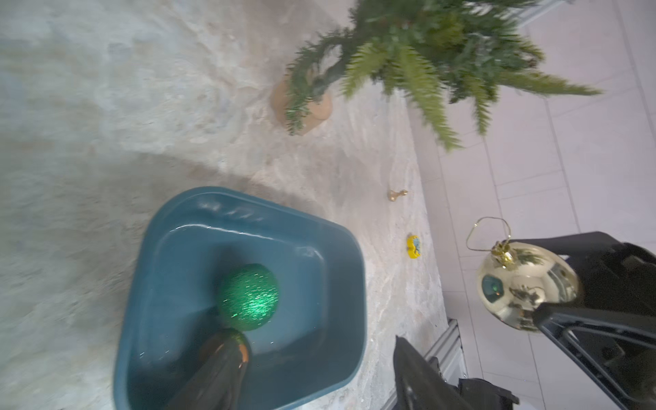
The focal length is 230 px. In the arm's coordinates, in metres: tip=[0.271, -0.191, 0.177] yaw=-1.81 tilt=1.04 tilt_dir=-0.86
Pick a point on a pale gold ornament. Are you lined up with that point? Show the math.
Pale gold ornament: at (525, 284)
Going straight down, the gripper lands at: (190, 317)
Gap right in the picture ≈ 0.151 m
Gap up in the picture ≈ 0.024 m
Picture right, in the arm's axes = (cos(yaw), sin(yaw)) = (cos(-1.81), sin(-1.81)) = (-0.237, -0.972)
Picture up, in the arm's axes = (-sin(yaw), cos(yaw)) = (0.972, -0.237)
Move = gap right * picture right + gap up * picture up = 0.151 * (-0.237, -0.972) + 0.024 * (0.972, -0.237) = (-0.012, -0.152) m
New position = tip + move = (0.271, -0.191) + (-0.012, -0.152) = (0.259, -0.343) m
Distance to move = sqrt((-0.012)^2 + (-0.152)^2) = 0.152 m
Lined up (within 0.02 m)? 0.152 >= 0.02, so no
